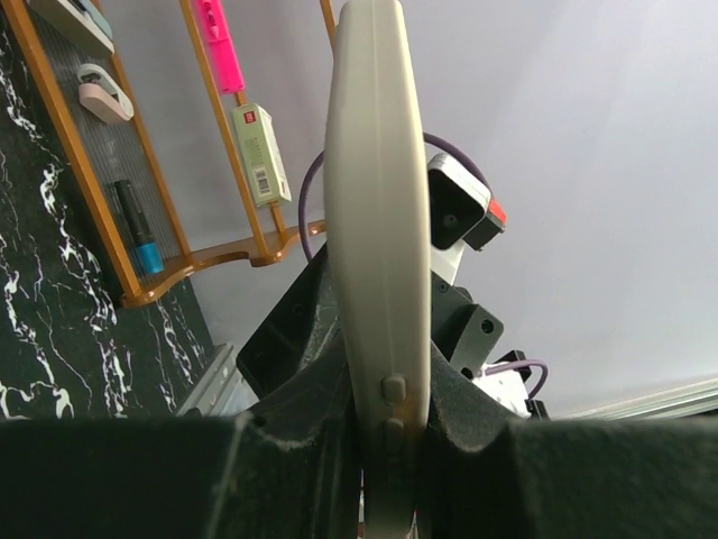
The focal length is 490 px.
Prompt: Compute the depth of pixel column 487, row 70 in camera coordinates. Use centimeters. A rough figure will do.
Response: 69

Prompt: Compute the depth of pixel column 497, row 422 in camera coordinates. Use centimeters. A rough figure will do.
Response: 7

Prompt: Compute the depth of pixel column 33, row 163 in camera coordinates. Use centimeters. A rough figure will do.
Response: 45

